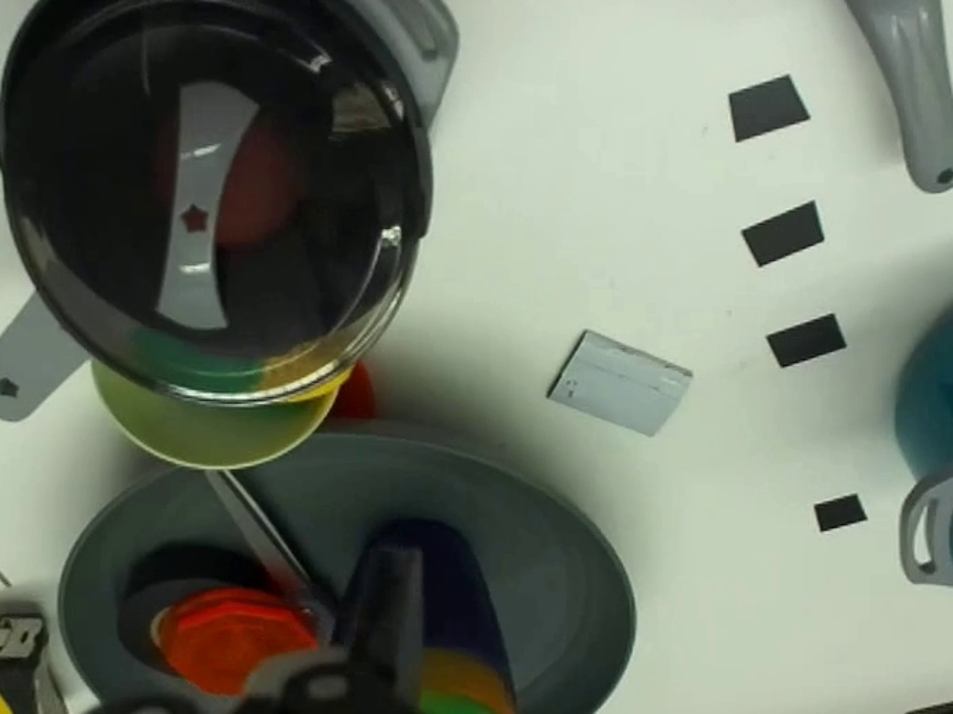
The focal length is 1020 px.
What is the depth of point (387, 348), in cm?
41.6
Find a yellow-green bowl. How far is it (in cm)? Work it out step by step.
Location: (203, 438)
Edges: (110, 414), (321, 422)
Span in pixels = sqrt((321 - 110)^2 + (422 - 414)^2) = 211 px
Physical span: about 6.9 cm
Depth = focal length * physical span / span in pixels = 1020 * 6.9 / 211 = 33.4 cm
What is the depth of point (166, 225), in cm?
28.4
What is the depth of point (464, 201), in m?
0.38
